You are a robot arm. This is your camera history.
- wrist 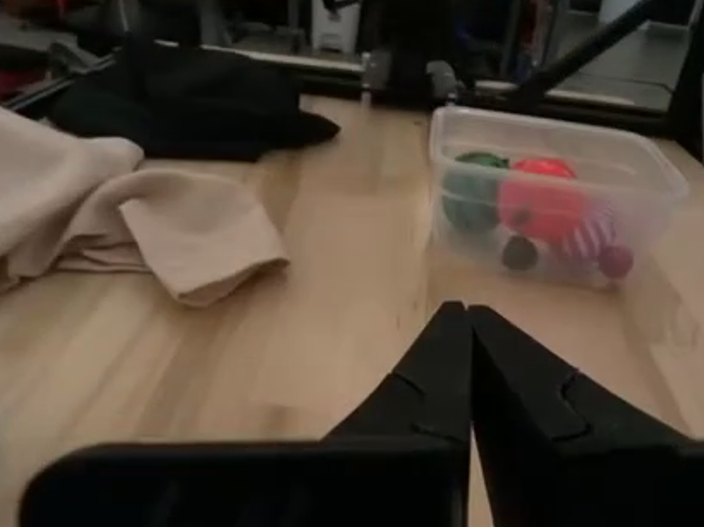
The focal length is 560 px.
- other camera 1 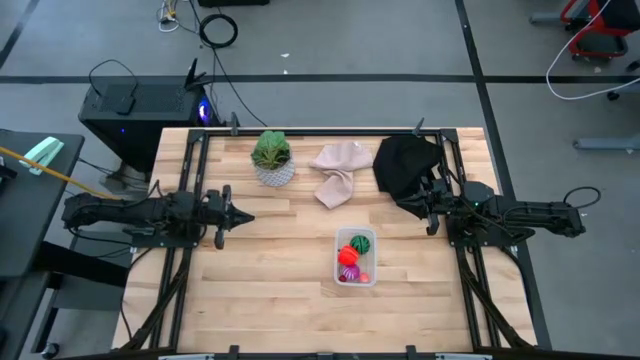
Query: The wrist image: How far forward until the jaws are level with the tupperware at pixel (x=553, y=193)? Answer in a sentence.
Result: The forward offset of the tupperware at pixel (x=553, y=193) from the gripper's fingertips along the tool axis is 0.252 m.
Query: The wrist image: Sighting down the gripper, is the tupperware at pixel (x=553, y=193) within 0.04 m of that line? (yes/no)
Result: No
